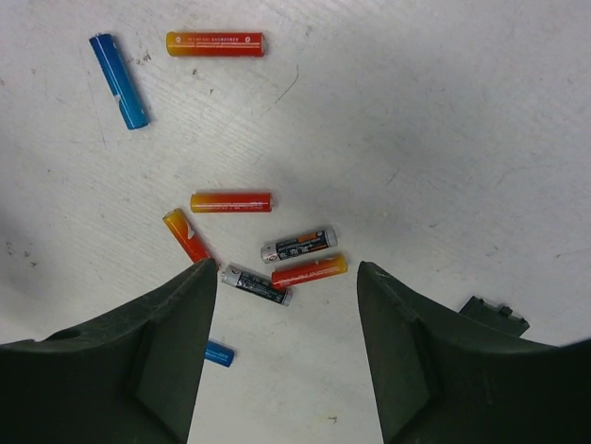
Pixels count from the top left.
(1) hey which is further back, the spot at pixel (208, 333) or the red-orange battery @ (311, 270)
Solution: The red-orange battery @ (311, 270)
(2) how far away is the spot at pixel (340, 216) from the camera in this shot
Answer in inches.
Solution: 7.9 in
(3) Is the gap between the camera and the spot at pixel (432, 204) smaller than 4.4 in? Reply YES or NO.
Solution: NO
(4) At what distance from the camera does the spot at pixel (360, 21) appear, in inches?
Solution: 6.3 in
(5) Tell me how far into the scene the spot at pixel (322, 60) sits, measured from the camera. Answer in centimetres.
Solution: 16.9 cm
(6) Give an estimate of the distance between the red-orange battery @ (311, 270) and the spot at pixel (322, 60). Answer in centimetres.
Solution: 10.8 cm
